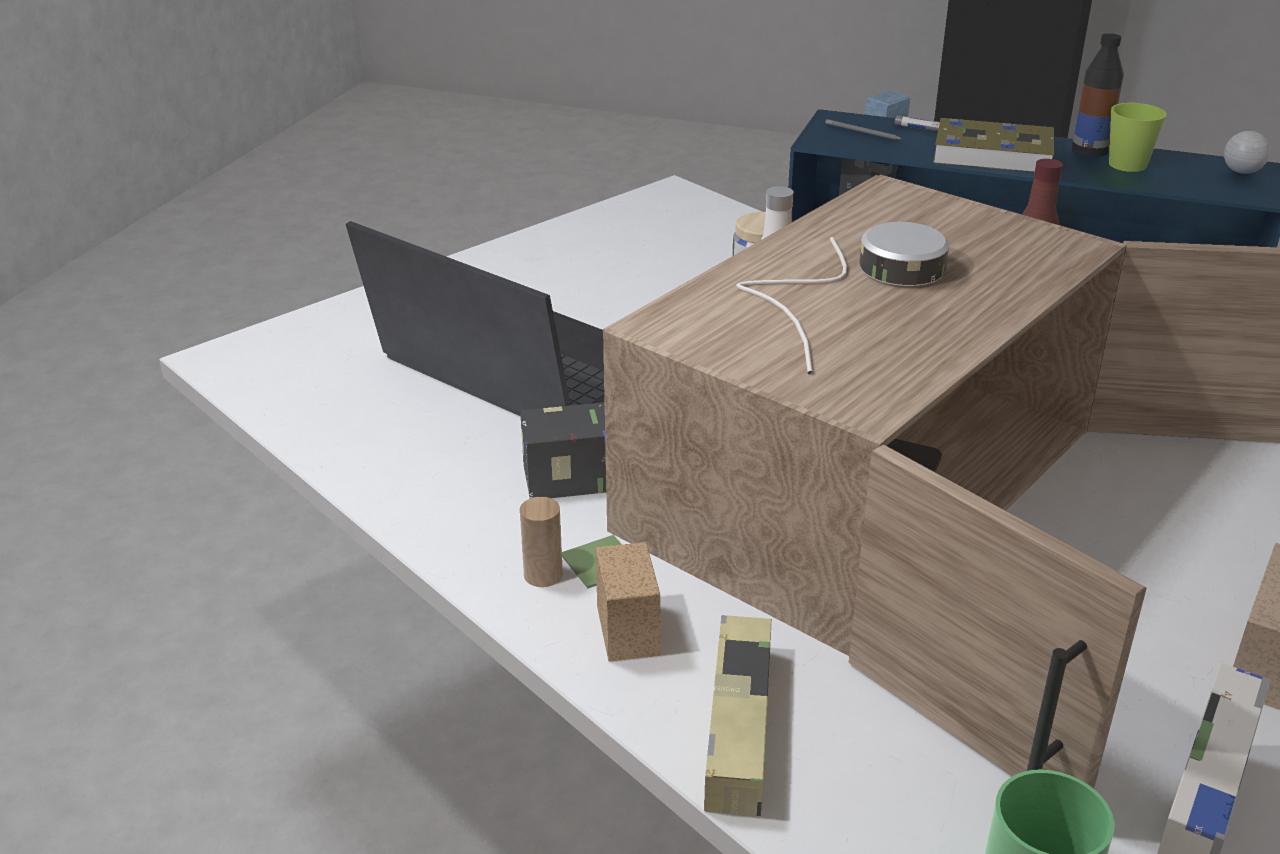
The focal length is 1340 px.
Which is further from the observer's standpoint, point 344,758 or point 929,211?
point 344,758

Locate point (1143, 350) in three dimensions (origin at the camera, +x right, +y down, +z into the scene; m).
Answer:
(0.542, -0.082, 1.444)

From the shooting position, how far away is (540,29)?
4838mm

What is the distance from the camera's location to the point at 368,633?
252.7 cm

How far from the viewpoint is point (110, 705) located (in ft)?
7.78

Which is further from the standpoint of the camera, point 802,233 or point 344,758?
point 344,758

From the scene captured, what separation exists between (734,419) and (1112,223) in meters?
1.41

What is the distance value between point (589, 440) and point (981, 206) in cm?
50.4

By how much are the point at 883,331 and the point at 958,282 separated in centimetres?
13.3

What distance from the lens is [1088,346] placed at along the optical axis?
1.46m

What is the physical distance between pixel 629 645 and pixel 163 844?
4.172 ft

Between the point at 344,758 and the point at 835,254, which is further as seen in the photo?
the point at 344,758

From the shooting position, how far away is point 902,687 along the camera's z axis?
45.11 inches

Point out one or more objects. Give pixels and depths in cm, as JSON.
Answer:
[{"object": "cylinder", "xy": [541, 541], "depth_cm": 125.4}]

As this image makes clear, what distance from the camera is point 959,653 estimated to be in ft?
3.53

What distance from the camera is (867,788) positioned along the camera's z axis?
3.522 feet

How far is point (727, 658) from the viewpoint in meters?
1.14

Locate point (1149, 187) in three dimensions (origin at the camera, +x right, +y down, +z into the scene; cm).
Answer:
(79.6, -37.4, 209.5)
